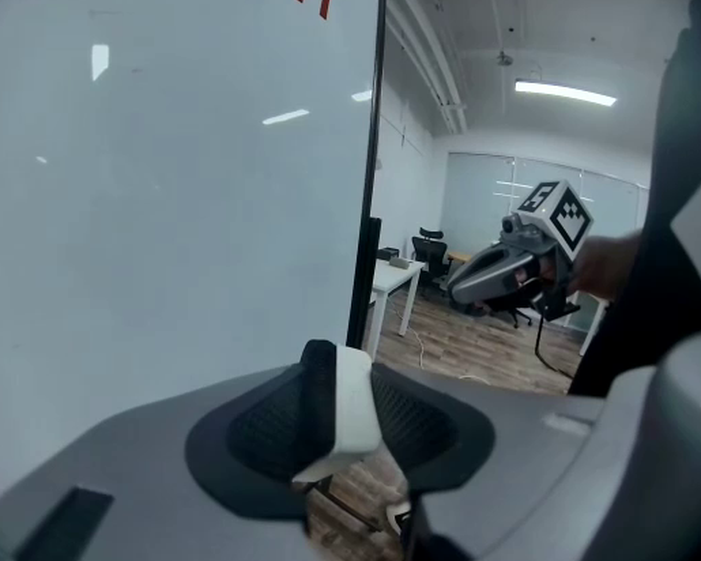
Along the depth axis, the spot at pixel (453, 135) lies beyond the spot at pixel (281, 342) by 2.493 m.
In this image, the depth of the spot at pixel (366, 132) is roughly 0.233 m.
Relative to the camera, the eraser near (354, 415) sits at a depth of 0.098 m.
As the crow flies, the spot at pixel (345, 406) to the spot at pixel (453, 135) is 3.908 m.
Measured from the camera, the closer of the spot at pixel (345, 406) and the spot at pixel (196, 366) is the spot at pixel (345, 406).
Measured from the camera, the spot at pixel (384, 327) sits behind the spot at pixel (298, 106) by 2.042 m.
